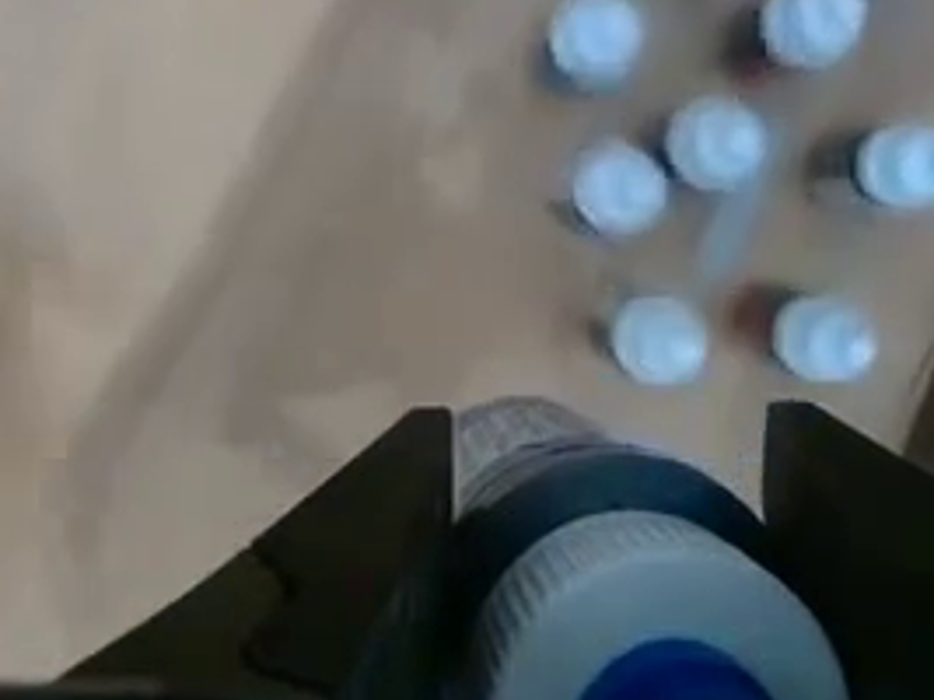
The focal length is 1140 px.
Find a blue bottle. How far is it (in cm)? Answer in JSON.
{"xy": [631, 684], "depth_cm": 7.2}
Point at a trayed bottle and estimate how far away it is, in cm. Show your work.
Location: (715, 145)
Edges: (692, 186), (736, 98)
Span in the image = √((736 − 692)² + (186 − 98)²) = 98 px
Real span ≈ 2.3 cm
Distance = focal length × real span ÷ span in the image = 1140 × 2.3 ÷ 98 = 26.8 cm
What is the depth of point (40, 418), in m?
0.258
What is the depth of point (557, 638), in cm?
7.6
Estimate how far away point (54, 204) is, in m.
0.256
